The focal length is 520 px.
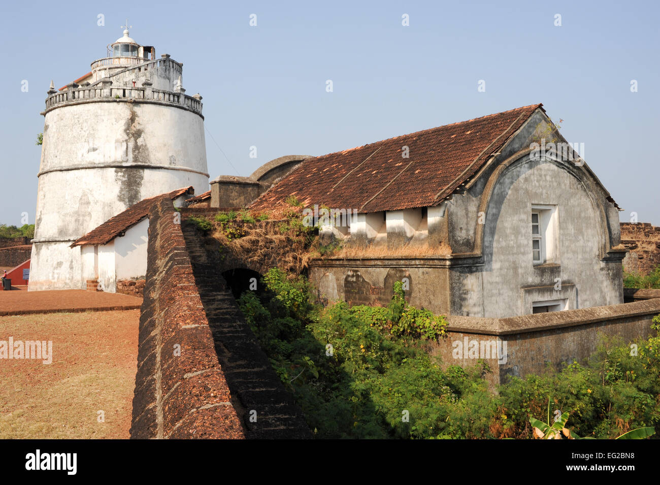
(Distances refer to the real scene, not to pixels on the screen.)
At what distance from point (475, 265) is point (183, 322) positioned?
809cm

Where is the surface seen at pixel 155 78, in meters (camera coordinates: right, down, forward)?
(-7.35, -6.91, 21.92)

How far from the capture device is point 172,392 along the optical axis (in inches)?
125

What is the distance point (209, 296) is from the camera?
21.0ft

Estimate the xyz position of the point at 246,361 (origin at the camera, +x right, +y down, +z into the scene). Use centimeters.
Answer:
(-72, 103, 453)

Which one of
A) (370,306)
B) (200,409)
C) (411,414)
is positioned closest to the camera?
(200,409)

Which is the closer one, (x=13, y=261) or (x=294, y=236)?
(x=294, y=236)

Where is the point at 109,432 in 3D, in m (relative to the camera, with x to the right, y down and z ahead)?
(-2.13, 1.84, 5.02)

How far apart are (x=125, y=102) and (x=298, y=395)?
16.4m

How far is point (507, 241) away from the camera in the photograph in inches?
466

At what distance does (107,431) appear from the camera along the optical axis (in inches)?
199

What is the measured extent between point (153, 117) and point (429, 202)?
544 inches

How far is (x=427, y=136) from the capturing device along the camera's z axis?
1484 cm

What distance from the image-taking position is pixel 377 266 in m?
12.3

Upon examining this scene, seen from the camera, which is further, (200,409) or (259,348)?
(259,348)

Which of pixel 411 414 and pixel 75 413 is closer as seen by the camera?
pixel 75 413

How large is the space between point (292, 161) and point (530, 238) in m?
9.75

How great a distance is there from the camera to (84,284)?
17.4m

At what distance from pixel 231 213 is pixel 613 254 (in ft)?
33.9

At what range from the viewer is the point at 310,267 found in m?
14.3

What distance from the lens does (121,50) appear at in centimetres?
2258

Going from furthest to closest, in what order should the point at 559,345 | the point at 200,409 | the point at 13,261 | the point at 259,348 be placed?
the point at 13,261 > the point at 559,345 > the point at 259,348 > the point at 200,409

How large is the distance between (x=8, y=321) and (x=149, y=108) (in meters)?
13.0
